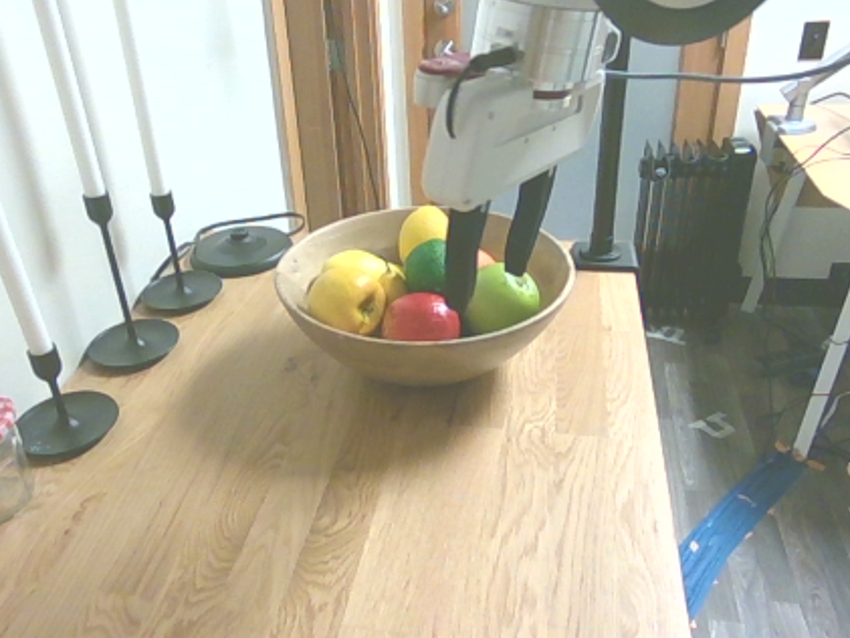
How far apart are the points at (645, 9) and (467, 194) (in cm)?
15.7
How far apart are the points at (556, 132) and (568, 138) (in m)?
0.027
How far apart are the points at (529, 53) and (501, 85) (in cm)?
2.8
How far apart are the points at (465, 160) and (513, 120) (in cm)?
5.9
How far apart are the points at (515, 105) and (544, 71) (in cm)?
2.8
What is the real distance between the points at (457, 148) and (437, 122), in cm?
2.2
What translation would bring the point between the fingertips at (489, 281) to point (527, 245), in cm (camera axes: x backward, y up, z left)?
-1.3, 3.0, -3.3
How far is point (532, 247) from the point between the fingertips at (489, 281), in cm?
5.0
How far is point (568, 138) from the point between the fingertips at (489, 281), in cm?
12.6
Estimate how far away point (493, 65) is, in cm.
50.4
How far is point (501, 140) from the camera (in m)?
0.525
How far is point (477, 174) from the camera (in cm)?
51.4
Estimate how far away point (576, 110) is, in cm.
60.8
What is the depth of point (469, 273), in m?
0.586
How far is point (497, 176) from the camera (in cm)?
53.9
